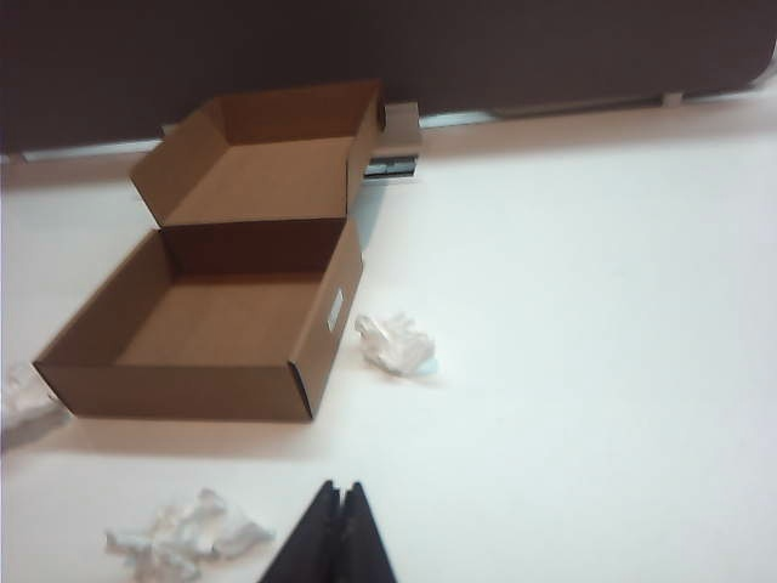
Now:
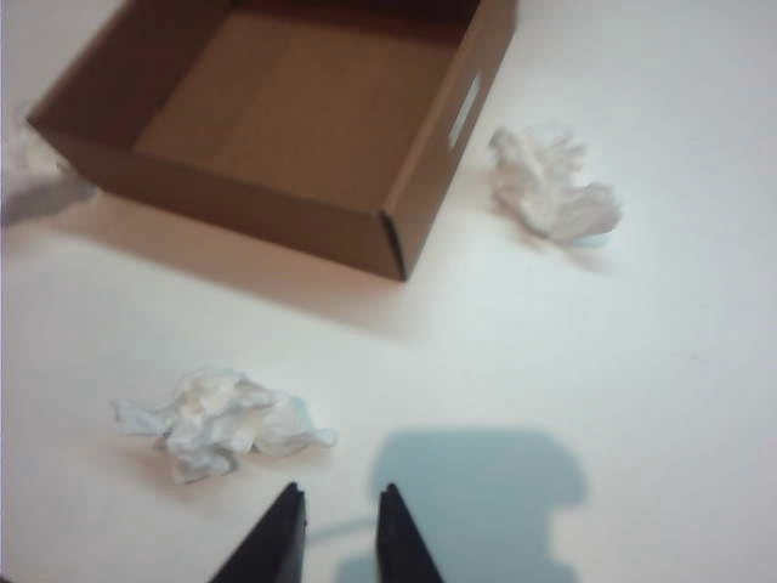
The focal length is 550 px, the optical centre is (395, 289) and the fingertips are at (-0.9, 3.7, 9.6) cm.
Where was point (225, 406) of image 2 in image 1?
[192, 512]
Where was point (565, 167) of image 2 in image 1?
[402, 331]
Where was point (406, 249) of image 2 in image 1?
[309, 393]
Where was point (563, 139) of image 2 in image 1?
[398, 315]
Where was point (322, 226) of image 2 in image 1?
[251, 387]
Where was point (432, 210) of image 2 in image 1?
[324, 372]
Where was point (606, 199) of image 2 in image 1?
[426, 340]
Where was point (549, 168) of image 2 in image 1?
[392, 331]
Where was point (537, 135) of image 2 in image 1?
[381, 314]
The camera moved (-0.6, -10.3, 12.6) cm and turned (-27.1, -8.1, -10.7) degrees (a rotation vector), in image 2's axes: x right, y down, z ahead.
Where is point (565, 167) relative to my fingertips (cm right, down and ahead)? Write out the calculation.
Match in image 1: (402, 331)
Lens distortion: small
With the camera's turn undone = (402, 331) rotated by (27.1, 8.1, 10.7) degrees = (503, 67)
Parallax in y = 67 - 167 = -100 px
Pixels from centre = 67 - 289 = -222 px
Depth = (focal length * move down - pixels from centre * move ahead) / parallax = (550 * (-10.3) - (-222) * 12.6) / (-100) = (-5665 - (-2797.2)) / (-100) = -2867.8 / (-100) = 28.7 cm
Right of the camera = (x - centre x) * depth / focal length = (565 - 395) * 28.7 / 550 = 8.9 cm
Down from the camera = (y - centre y) * depth / focal length = (167 - 289) * 28.7 / 550 = -6.4 cm
Offset = (right, down, depth) - fingertips = (8.9, -6.4, 28.7) - (-0.9, 3.7, 9.6) = (9.8, -10.1, 19.1) cm
Between the fingers? no
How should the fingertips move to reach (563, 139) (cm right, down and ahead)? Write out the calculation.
Match in image 1: (398, 315)
Lens distortion: small
With the camera's turn undone = (398, 315) rotated by (27.1, 8.1, 10.7) degrees = (503, 48)
Parallax in y = 48 - 139 = -91 px
Pixels from centre = 48 - 289 = -241 px
Depth = (focal length * move down - pixels from centre * move ahead) / parallax = (550 * (-10.3) - (-241) * 12.6) / (-91) = (-5665 - (-3036.6)) / (-91) = -2628.4 / (-91) = 28.9 cm
Right of the camera = (x - centre x) * depth / focal length = (563 - 395) * 28.9 / 550 = 8.8 cm
Down from the camera = (y - centre y) * depth / focal length = (139 - 289) * 28.9 / 550 = -7.9 cm
Offset = (right, down, depth) - fingertips = (8.8, -7.9, 28.9) - (-0.9, 3.7, 9.6) = (9.7, -11.6, 19.3) cm
Between the fingers? no
